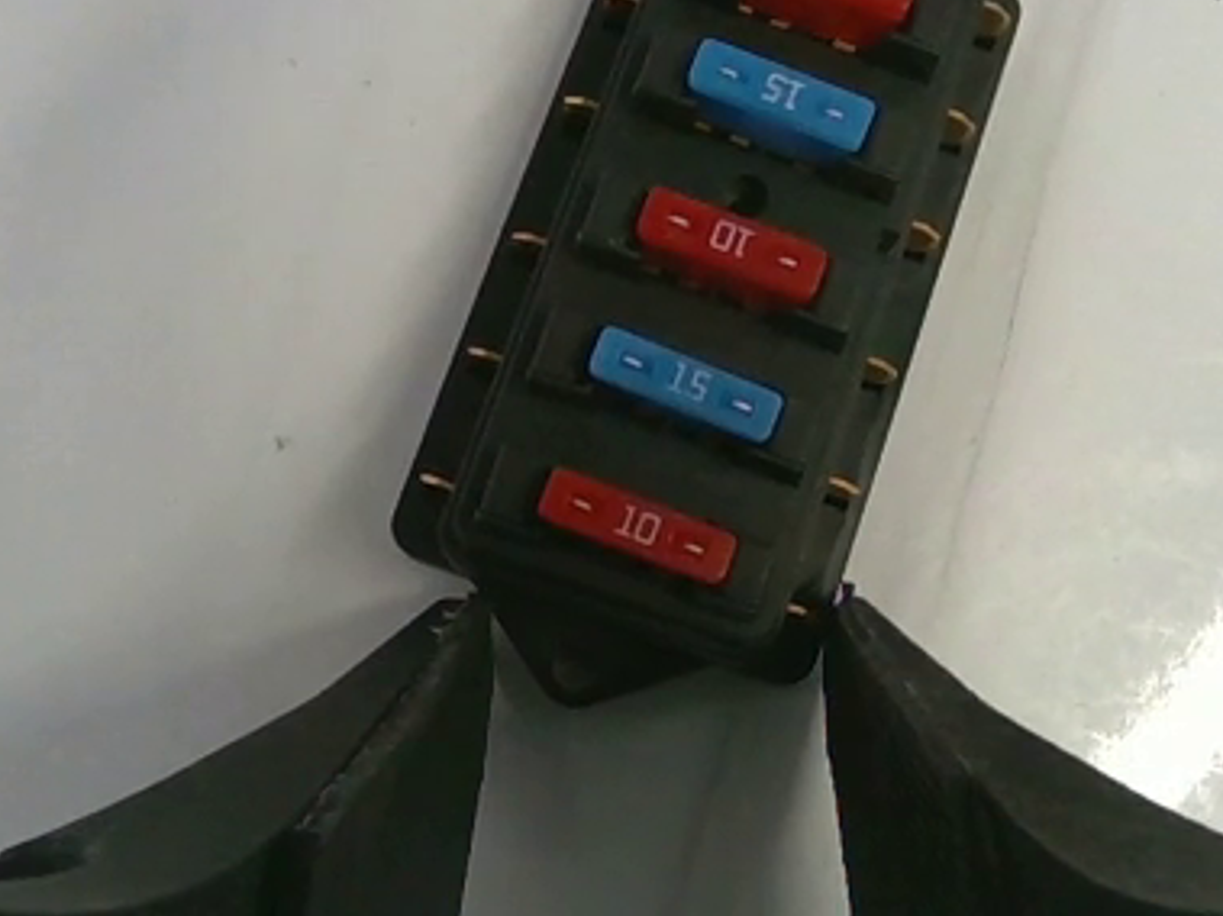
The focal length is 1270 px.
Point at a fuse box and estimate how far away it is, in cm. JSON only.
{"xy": [643, 466], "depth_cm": 13.1}
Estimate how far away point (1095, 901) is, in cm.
6.2
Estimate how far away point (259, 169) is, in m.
0.158
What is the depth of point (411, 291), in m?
0.158
